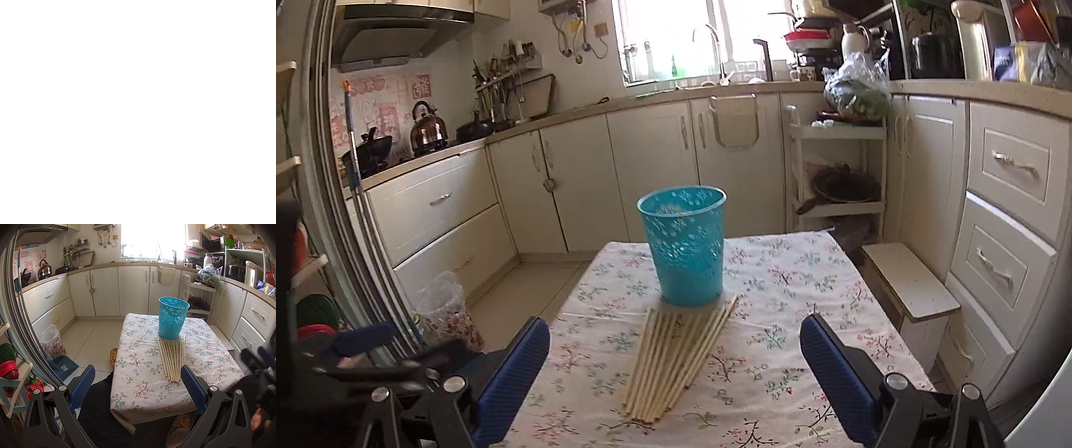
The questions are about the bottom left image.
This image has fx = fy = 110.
The upright turquoise basket near (171, 318) or the bagged bin near (52, 341): which one is farther away from the camera?
Answer:
For the upright turquoise basket near (171, 318) versus the bagged bin near (52, 341), the deeper object is the bagged bin.
The spot at (66, 291) or the spot at (117, 415): which one is farther away from the camera?
Answer:
For the spot at (66, 291) versus the spot at (117, 415), the deeper object is the spot at (66, 291).
The blue dustpan near (65, 367) or the flowered tablecloth near (138, 362): which one is farther away from the camera?
Answer:
For the blue dustpan near (65, 367) versus the flowered tablecloth near (138, 362), the deeper object is the blue dustpan.
The spot at (129, 329) or the spot at (134, 300): which one is farther away from the camera?
Answer:
For the spot at (129, 329) versus the spot at (134, 300), the deeper object is the spot at (134, 300).
The spot at (115, 407) or the spot at (152, 251): which one is farther away from the camera?
Answer:
For the spot at (115, 407) versus the spot at (152, 251), the deeper object is the spot at (152, 251).
